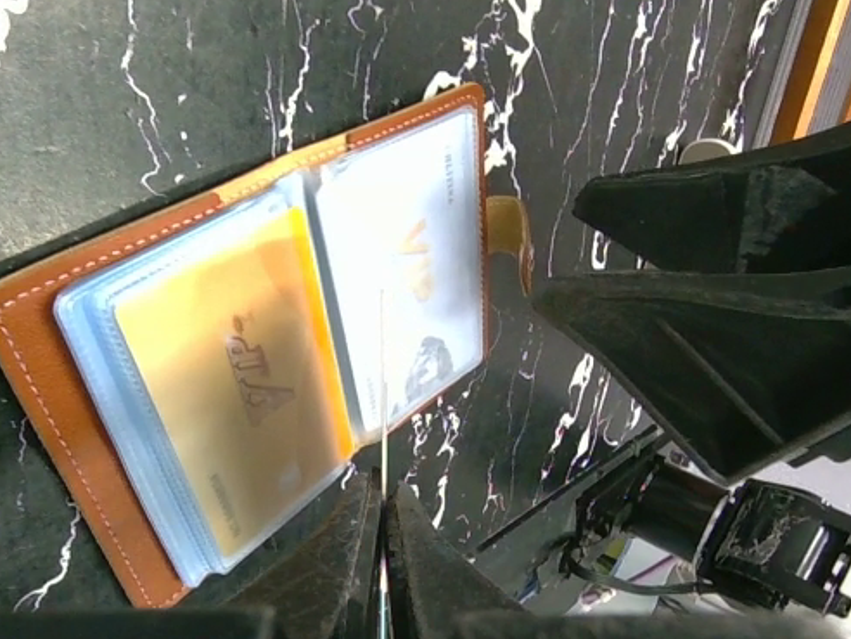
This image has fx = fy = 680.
Counting only the direction the gripper points, the orange card at (x=237, y=383) is ahead of the jaw tips by 3.3 cm.
Lining my fingers up with the orange card at (x=237, y=383) takes a sideways move of 3.7 cm left.
